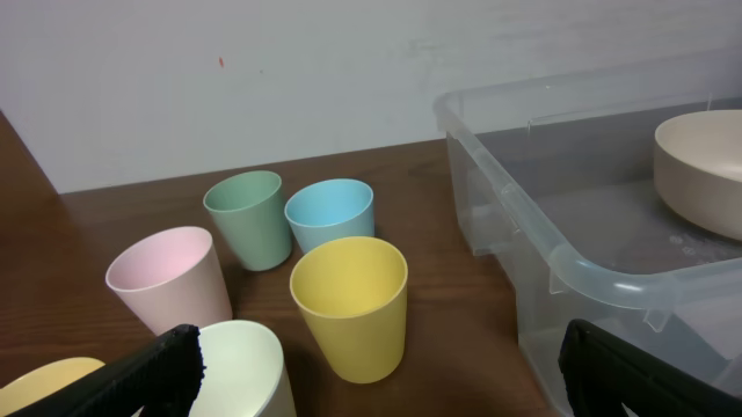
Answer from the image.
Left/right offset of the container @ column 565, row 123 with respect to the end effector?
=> 19.2 centimetres right
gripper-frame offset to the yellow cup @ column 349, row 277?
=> 1.8 centimetres left; 9.9 centimetres down; 16.2 centimetres forward
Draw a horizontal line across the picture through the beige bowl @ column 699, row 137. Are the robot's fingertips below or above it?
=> Below
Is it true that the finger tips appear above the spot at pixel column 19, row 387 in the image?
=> Yes
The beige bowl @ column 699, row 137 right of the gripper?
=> Yes
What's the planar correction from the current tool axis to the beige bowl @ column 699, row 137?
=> 32.6 centimetres right; 2.7 centimetres down
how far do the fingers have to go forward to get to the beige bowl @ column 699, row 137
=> About 29.7 centimetres
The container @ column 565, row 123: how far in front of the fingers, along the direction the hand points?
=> About 30.5 centimetres
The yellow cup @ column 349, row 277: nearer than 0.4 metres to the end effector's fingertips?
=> Yes
